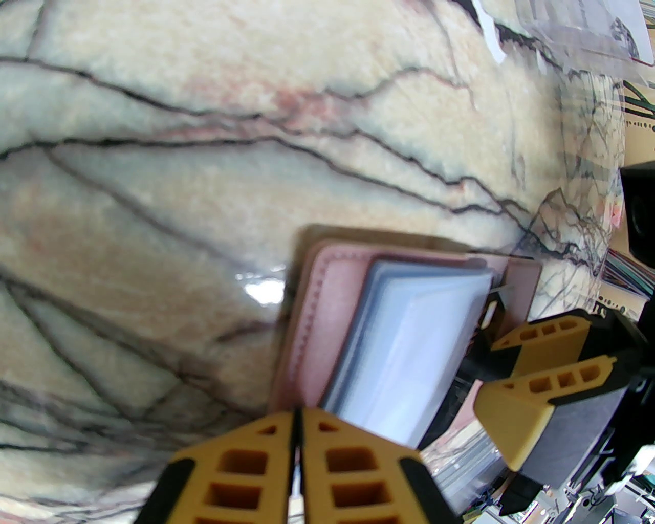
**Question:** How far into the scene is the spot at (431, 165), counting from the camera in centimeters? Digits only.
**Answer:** 9

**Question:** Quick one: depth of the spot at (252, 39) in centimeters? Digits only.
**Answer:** 6

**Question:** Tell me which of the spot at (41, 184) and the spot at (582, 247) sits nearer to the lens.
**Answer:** spot at (41, 184)

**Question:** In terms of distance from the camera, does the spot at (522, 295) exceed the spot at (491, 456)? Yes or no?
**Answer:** No.

